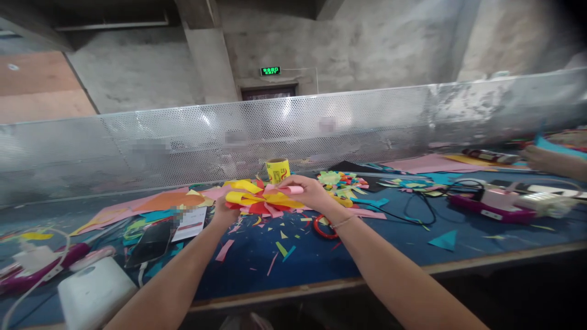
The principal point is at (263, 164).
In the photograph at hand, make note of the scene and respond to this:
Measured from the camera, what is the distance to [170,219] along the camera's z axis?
45.8 centimetres

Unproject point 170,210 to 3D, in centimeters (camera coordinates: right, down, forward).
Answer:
(-33.3, 21.7, 51.2)

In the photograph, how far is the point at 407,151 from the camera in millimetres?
871

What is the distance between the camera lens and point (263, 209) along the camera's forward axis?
0.306 metres

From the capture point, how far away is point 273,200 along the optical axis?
338mm

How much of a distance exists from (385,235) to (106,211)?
94.9cm

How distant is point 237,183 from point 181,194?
16.37 inches

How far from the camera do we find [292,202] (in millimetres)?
322

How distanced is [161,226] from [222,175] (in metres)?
0.449

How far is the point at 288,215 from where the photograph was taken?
1.364 ft

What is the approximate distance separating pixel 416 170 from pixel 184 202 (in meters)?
1.013

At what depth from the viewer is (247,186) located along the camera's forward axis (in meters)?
0.383

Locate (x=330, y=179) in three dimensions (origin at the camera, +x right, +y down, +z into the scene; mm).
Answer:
(266, 80, 573)

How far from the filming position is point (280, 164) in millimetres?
529

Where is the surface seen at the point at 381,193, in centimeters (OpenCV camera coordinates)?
(39.7, 12.9, 48.5)

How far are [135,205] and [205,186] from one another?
0.285m

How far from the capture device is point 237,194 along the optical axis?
252 mm
